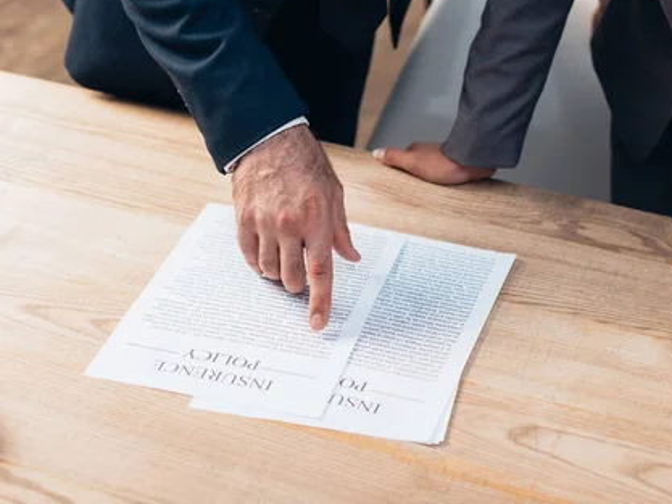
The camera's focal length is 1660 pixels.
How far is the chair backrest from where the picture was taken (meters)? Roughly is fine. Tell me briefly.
Depth: 1.9 meters.
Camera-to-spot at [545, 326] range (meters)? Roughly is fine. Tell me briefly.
1.4 meters from the camera.
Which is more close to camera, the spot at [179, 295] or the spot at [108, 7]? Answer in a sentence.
I'd say the spot at [179, 295].
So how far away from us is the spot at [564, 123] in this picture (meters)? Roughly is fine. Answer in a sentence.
Its depth is about 1.9 meters.
